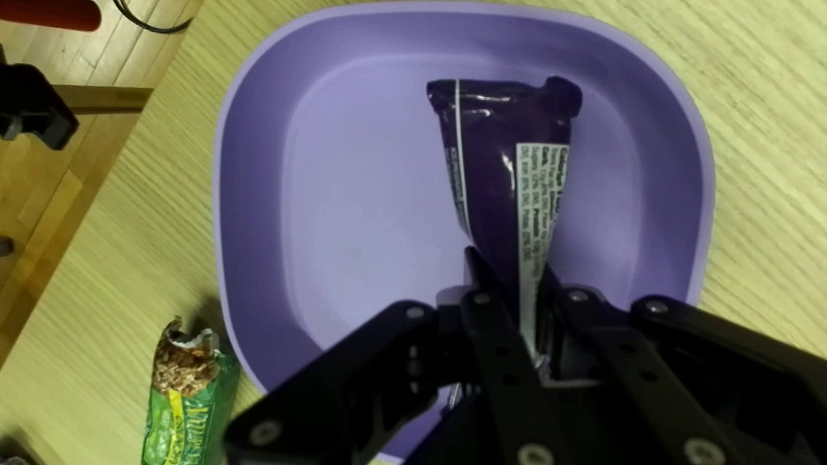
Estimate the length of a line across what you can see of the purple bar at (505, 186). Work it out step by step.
Physical size ≈ 6.4 cm
Edge pixels: (503, 81), (509, 299)
Size in pixels = √((509 − 503)² + (299 − 81)²) = 218 px
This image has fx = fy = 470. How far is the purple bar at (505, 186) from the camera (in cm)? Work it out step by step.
Depth = focal length × physical size ÷ size in pixels = 470 × 6.4 ÷ 218 = 13.8 cm
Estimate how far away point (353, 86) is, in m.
0.199
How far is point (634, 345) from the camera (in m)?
0.097
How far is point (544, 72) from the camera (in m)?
0.173
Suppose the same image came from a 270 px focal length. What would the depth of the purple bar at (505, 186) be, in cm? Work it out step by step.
Depth = focal length × physical size ÷ size in pixels = 270 × 6.4 ÷ 218 = 7.9 cm
